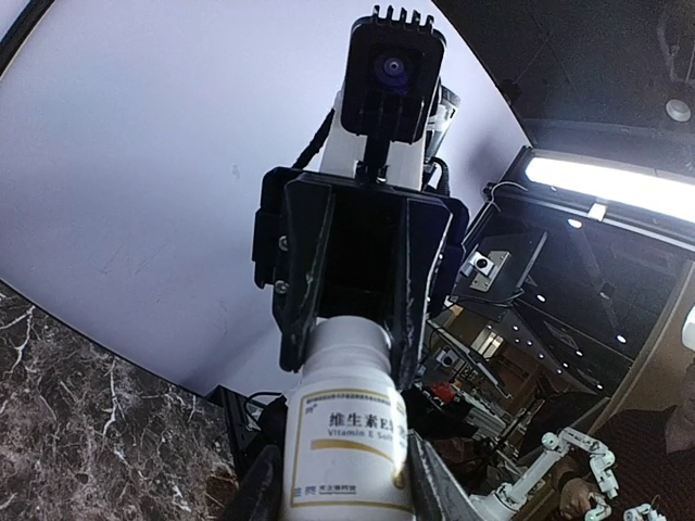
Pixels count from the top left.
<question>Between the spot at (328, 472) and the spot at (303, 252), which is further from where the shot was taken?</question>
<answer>I think the spot at (303, 252).</answer>
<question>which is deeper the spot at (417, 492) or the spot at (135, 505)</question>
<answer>The spot at (135, 505) is the more distant one.</answer>
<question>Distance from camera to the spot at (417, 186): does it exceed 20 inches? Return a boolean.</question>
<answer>False</answer>
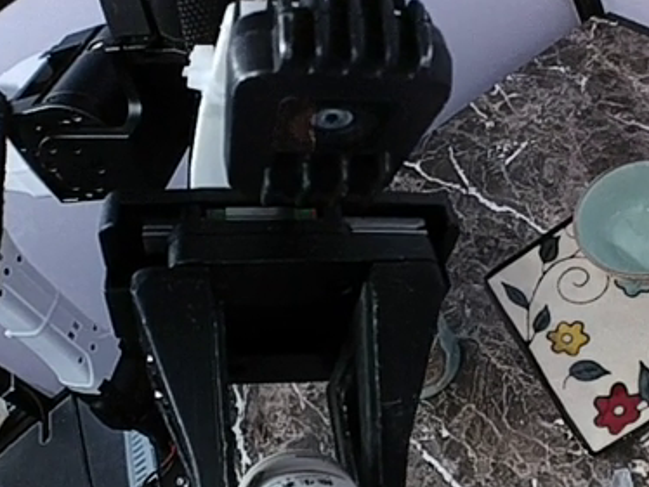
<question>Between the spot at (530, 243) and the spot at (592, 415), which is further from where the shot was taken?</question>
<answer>I think the spot at (530, 243).</answer>
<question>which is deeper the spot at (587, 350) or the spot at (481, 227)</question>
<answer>The spot at (481, 227) is the more distant one.</answer>
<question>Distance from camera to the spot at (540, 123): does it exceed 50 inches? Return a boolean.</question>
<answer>False</answer>
